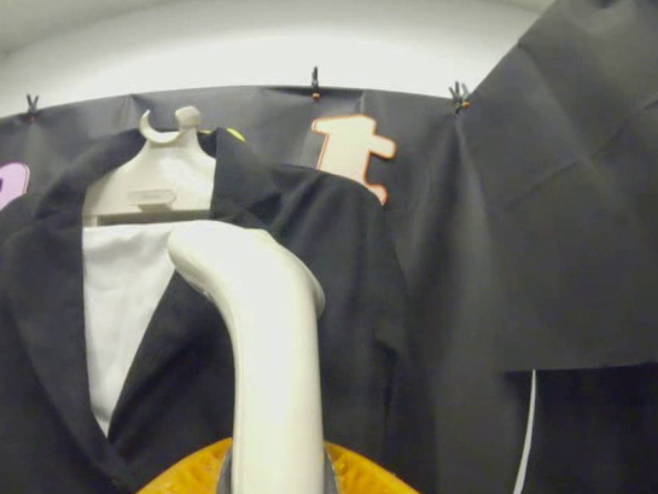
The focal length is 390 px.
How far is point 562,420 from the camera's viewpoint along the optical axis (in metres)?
0.594

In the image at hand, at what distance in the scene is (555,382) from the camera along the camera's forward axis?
0.639 meters

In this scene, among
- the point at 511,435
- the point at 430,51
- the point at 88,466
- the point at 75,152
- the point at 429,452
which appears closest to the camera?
the point at 88,466

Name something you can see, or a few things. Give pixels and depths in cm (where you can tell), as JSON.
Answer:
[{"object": "jacket", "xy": [201, 330], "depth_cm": 25.6}, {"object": "garment steamer", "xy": [271, 413]}, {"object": "pale hanger", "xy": [158, 178]}, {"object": "white shirt", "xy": [121, 317], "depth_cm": 26.1}]

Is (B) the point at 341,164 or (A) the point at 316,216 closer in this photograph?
(A) the point at 316,216

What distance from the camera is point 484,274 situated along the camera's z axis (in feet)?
2.611

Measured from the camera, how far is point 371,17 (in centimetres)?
115.2

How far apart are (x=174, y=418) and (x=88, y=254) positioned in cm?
17.1

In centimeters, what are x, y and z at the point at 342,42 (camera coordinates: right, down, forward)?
(6.3, -74.8, 107.6)

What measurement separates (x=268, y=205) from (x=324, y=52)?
978 mm

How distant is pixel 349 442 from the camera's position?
236 millimetres

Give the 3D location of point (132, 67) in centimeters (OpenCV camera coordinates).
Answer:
(-57.5, -66.1, 96.4)

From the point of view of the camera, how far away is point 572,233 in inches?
22.22

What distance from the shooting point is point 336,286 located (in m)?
0.291

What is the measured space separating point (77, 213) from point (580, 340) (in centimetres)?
70.0

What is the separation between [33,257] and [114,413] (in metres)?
0.165

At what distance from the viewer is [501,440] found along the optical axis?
2.126ft
